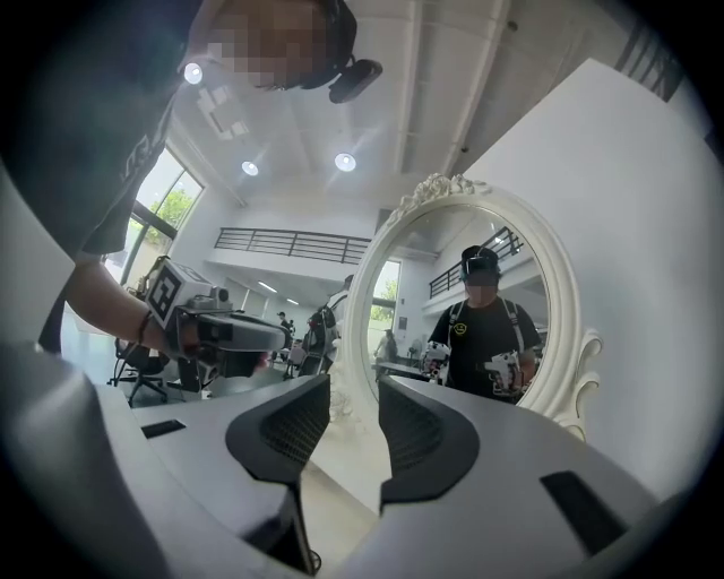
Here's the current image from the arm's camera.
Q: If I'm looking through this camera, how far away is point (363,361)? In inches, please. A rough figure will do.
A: Approximately 18 inches.
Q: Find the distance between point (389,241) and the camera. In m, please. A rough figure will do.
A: Around 0.54 meters.
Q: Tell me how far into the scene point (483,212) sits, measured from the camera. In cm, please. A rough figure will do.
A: Looks like 33 centimeters.
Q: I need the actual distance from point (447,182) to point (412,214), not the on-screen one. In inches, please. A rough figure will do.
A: Around 5 inches, point to point.
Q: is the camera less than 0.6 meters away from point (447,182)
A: Yes.
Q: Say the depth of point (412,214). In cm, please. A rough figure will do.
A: Estimated at 49 centimeters.
